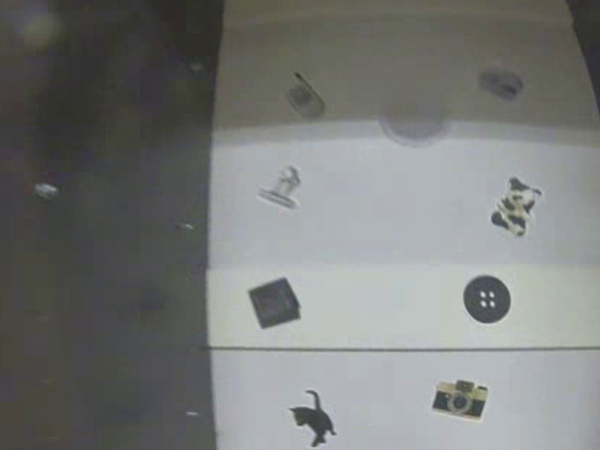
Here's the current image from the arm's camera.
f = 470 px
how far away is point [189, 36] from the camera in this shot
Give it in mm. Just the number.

384

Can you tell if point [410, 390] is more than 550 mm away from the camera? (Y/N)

N

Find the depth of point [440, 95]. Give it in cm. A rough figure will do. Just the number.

39

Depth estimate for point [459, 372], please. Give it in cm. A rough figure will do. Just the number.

33

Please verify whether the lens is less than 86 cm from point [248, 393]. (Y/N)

Y

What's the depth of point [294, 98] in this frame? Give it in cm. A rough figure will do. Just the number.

42

